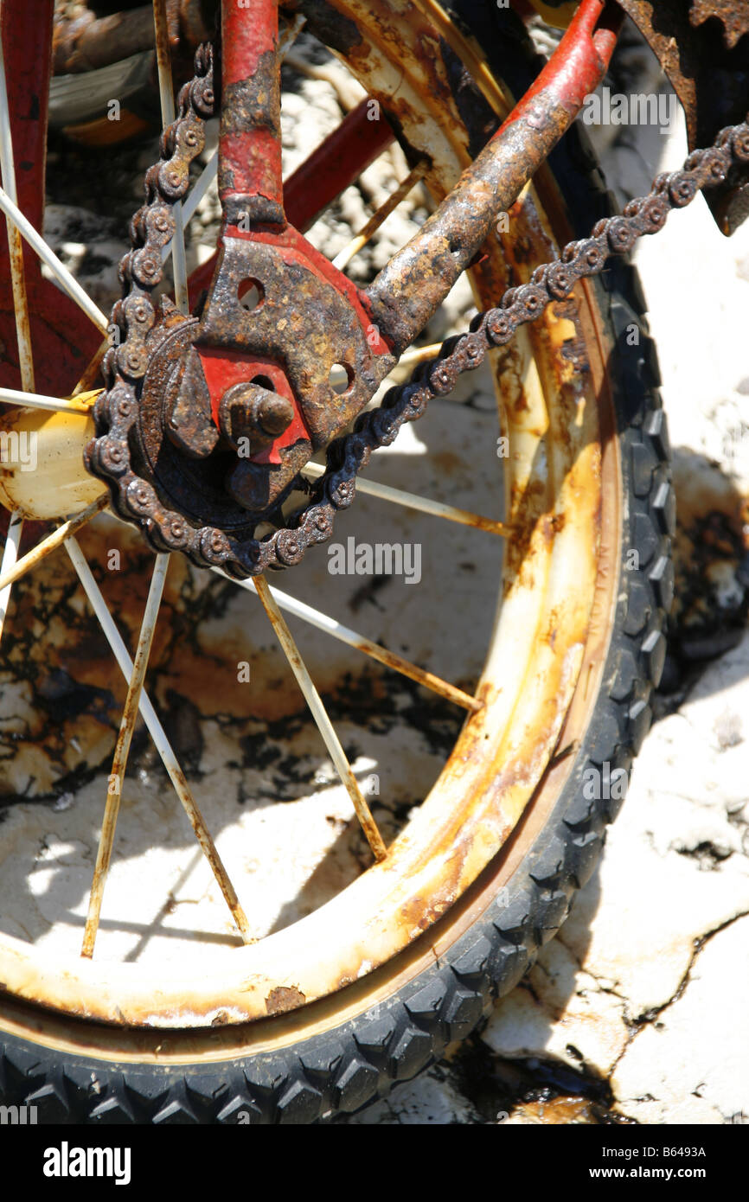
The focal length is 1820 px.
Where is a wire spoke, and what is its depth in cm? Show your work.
Pixel: (124, 754)
Edge pixels: (84, 955), (160, 555)
Span in the image = √((160 - 84)² + (955 - 555)²) = 407 px
Physical span ≈ 15.7 cm
Distance = focal length × physical span / span in the image = 1820 × 15.7 / 407 = 70.2 cm
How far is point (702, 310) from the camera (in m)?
0.893
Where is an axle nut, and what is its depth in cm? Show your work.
Pixel: (253, 413)
Edge pixels: (219, 413), (292, 415)
Span in the image = √((292 - 219)² + (415 - 413)²) = 73 px
Physical span ≈ 2.4 cm
Distance = focal length × physical span / span in the image = 1820 × 2.4 / 73 = 59.8 cm
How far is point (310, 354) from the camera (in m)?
0.620
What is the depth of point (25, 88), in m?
0.730
